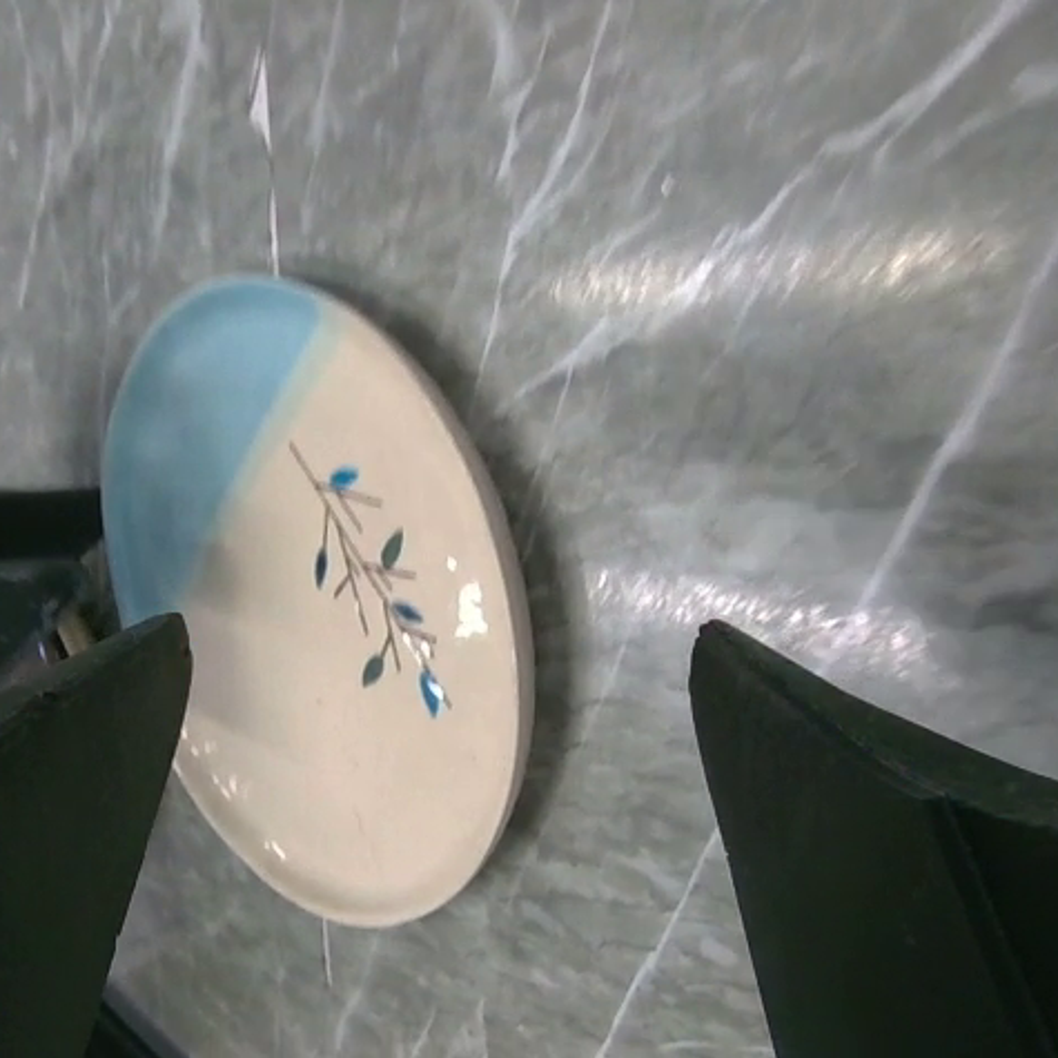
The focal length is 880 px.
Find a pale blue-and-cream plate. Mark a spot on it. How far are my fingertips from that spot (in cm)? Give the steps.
Where the fingertips would meet: at (433, 639), depth ≈ 14.9 cm
Pale blue-and-cream plate: at (326, 602), depth ≈ 26.8 cm
Ahead = object depth - fingertip depth = 26.8 - 14.9 = 11.9 cm
Right of the fingertips ≈ -3.7 cm
Down from the fingertips ≈ 0.4 cm
Straight-line distance = √(ahead² + right² + down²) = √(11.9² + (-3.7)² + 0.4²) = 12.5 cm
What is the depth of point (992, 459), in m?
0.149
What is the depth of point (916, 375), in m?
0.155
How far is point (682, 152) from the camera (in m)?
0.175
